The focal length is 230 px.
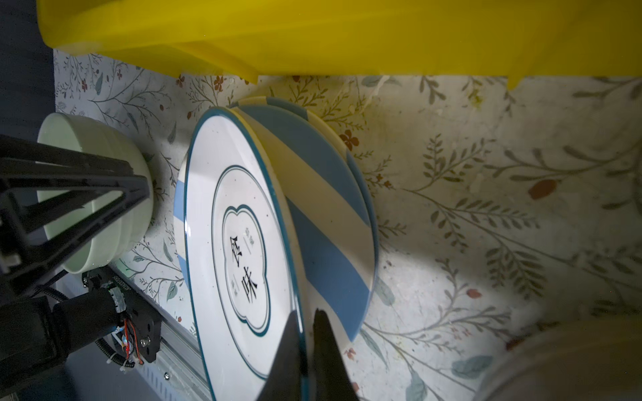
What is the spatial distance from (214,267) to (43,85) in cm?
53.6

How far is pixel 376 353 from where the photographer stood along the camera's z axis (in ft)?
0.511

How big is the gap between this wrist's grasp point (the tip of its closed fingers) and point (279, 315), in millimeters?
37

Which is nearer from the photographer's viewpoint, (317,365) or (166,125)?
(317,365)

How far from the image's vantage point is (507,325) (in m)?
0.119

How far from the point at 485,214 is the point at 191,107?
255mm

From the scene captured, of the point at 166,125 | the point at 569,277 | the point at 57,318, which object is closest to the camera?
the point at 569,277

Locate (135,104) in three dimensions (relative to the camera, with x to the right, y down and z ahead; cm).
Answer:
(-21.3, -10.4, 27.5)

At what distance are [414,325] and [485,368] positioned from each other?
39 mm

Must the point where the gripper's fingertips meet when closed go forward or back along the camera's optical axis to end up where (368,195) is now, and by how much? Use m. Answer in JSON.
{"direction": "forward", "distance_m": 0.042}

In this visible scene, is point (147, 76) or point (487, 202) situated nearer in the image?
point (487, 202)

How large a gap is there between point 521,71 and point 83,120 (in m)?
0.335

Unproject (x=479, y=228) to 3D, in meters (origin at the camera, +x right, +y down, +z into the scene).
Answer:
(0.092, 0.016, 0.121)

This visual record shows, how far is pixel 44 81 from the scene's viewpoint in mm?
420

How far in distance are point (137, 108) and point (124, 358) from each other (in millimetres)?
367

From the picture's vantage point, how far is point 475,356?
128 mm

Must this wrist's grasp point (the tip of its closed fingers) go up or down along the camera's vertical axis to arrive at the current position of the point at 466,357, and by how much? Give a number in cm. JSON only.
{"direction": "down", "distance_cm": 3.7}

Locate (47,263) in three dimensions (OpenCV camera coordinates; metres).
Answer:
(-0.144, 0.035, 0.123)

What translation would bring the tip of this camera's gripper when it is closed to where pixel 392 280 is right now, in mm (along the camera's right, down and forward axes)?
(55, 1, 52)

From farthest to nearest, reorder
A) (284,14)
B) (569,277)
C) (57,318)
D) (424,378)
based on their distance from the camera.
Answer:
1. (57,318)
2. (424,378)
3. (569,277)
4. (284,14)

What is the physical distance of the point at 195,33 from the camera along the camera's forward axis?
81 mm

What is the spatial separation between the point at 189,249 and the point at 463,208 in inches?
8.73

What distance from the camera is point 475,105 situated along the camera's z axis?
0.117 m

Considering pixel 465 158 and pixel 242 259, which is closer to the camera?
pixel 465 158

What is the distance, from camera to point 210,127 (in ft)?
0.483

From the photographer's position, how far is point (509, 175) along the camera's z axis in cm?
11.3

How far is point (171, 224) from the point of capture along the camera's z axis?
0.262 m
